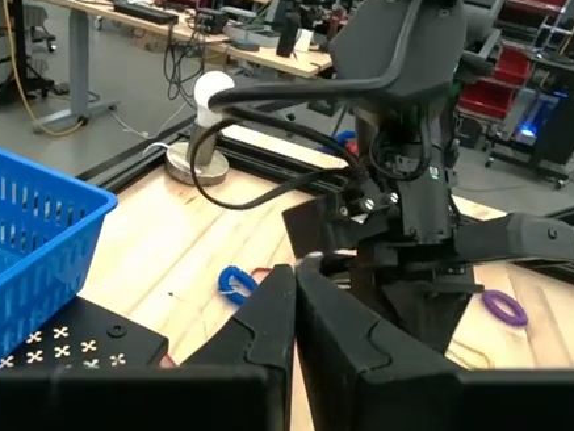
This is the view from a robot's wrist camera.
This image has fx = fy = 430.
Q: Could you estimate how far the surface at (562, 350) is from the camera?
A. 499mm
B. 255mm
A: A.
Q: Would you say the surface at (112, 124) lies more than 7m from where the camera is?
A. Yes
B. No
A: B.
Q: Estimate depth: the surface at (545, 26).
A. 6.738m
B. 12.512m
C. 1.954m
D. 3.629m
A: D.
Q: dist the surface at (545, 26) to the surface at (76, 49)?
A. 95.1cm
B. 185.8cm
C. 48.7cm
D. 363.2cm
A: D.
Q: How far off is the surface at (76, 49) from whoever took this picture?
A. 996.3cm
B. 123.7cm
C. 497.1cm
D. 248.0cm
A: D.
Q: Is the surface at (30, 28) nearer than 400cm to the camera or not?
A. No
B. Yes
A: B.
